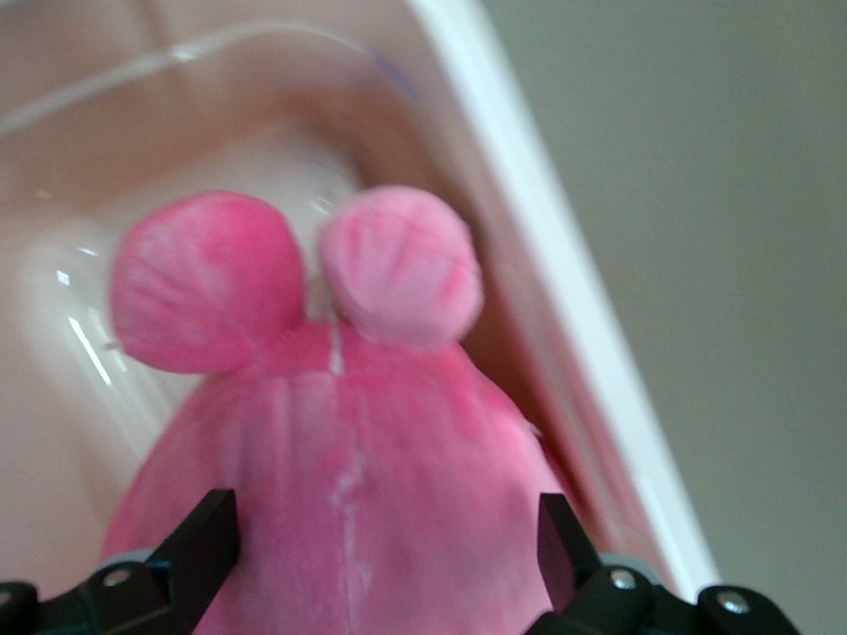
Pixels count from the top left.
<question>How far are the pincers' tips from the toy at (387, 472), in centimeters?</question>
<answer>The toy at (387, 472) is 1.5 centimeters away.</answer>
